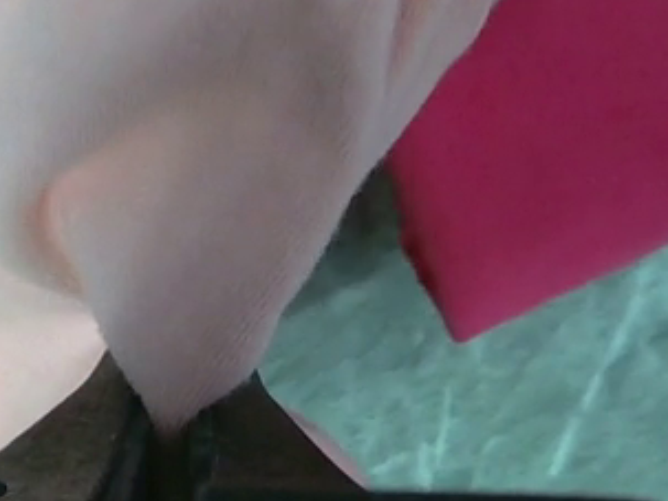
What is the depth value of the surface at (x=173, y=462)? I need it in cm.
8.4 centimetres.
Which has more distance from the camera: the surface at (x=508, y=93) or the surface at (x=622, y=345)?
The surface at (x=622, y=345).
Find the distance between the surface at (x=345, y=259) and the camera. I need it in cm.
25.2 centimetres.
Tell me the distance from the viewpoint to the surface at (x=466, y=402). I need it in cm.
28.7 centimetres.
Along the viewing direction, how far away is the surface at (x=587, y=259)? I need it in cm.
21.7 centimetres.
